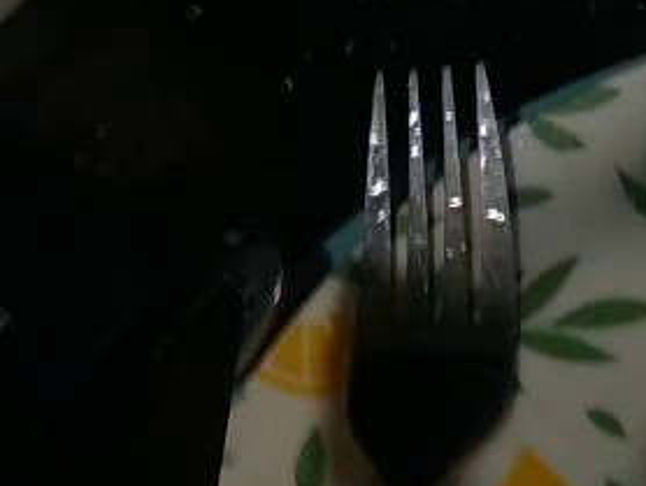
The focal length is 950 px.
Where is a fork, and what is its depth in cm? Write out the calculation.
Position in the image: (438, 333)
Opposite edges: (348, 395), (508, 404)
Size in the image = sqrt((508 - 348)^2 + (404 - 395)^2) = 160 px
Real size: about 2.1 cm
Distance from the camera = focal length * real size / size in the image = 950 * 2.1 / 160 = 12.5 cm
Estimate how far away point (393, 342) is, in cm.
12.8
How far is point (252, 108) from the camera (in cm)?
21.0
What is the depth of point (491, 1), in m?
0.197
